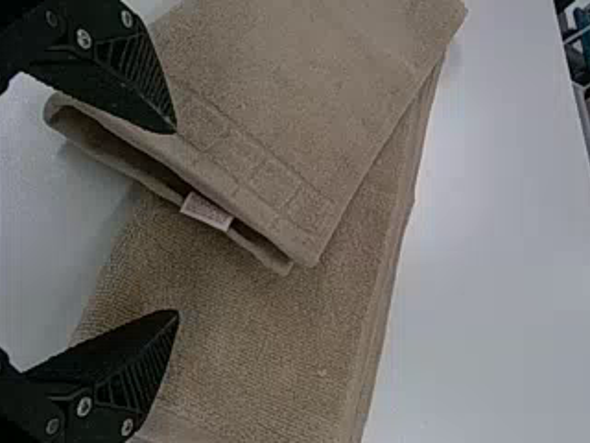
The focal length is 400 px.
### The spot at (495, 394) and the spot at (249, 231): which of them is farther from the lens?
My answer is the spot at (495, 394).

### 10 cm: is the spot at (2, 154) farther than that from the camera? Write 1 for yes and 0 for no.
1

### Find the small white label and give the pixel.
(207, 213)

